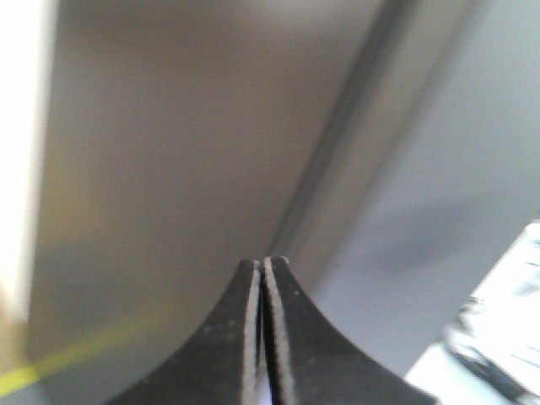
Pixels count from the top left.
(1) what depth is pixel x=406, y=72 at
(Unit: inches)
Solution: 12.0
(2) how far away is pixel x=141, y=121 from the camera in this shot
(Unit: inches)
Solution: 23.6
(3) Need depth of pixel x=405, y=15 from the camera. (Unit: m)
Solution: 0.289
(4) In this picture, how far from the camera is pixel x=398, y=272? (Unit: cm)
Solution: 57.1
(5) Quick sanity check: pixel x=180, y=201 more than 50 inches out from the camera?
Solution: no
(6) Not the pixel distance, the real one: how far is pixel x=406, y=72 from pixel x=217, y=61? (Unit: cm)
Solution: 24.4
